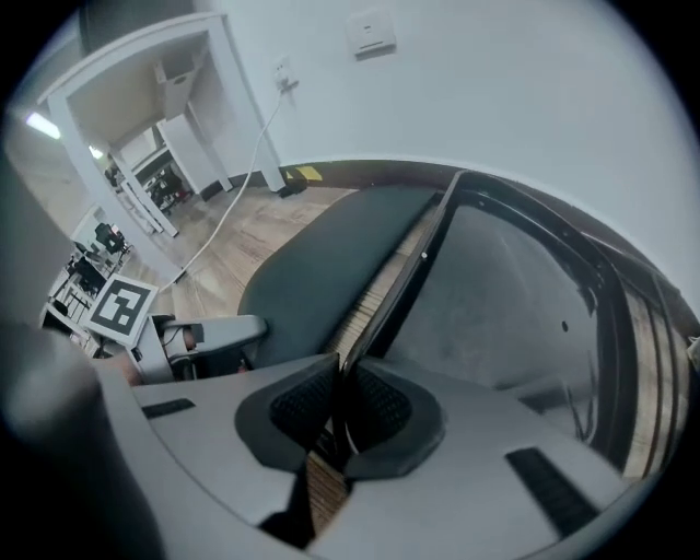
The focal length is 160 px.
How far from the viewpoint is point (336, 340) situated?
204mm

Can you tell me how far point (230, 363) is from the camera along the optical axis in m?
0.147

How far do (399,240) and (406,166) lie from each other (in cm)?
19.3

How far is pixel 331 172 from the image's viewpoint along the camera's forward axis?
454 mm

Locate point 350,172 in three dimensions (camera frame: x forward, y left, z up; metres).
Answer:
(0.418, -0.008, 0.295)

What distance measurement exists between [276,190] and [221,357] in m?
0.658

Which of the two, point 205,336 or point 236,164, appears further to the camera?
point 236,164

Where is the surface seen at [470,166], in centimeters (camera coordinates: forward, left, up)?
(24.1, -23.9, 21.5)

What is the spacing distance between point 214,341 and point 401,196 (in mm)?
380

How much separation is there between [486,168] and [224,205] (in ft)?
3.688

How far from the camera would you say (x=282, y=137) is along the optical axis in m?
0.445

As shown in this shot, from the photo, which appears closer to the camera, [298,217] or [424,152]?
[424,152]

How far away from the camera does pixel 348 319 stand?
8.58 inches

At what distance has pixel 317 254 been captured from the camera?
260mm

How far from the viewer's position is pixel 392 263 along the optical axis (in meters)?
0.261

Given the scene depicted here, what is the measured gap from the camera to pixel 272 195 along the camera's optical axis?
0.611 metres

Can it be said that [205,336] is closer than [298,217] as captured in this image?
Yes
